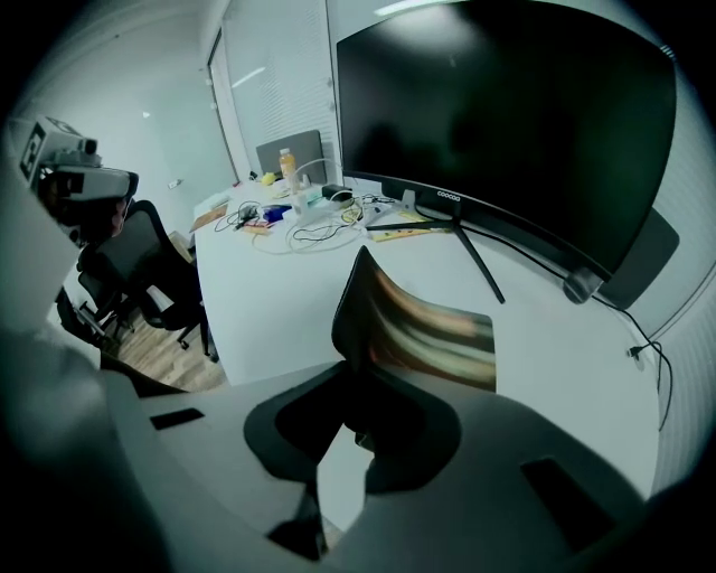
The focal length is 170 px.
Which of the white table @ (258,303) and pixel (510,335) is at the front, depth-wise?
pixel (510,335)
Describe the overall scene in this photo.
A fisheye view from a gripper shows an office with a white table, on which a large black curved monitor stands. Cables, a bottle and other small items are cluttered toward the far end of the table. Black office chairs sit on a wood-look floor to the left, with pale walls and partitions around.
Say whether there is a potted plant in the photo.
No
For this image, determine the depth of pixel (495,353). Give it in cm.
18.0 centimetres
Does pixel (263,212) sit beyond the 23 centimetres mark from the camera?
yes
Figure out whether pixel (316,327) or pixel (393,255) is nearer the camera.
pixel (316,327)
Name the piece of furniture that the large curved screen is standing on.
A white table
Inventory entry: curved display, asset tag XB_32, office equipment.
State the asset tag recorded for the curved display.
XB_32
